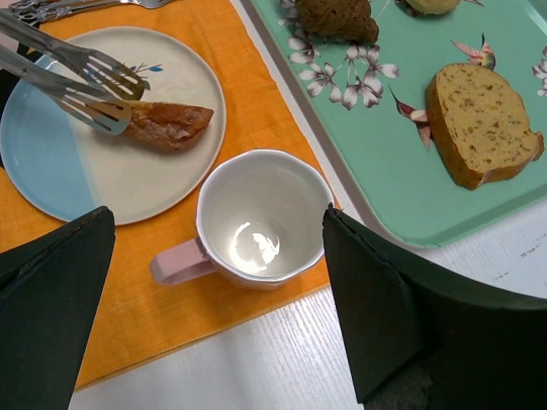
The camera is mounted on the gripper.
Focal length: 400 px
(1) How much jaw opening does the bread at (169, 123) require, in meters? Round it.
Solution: 0.04 m
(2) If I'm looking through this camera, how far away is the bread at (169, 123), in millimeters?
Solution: 342 mm
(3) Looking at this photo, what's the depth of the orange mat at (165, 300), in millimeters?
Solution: 318 mm
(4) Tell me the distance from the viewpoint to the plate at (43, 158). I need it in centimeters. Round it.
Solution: 36 cm
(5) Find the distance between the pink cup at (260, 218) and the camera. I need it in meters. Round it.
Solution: 0.33 m
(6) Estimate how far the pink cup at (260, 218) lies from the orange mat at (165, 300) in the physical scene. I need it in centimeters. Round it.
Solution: 10 cm
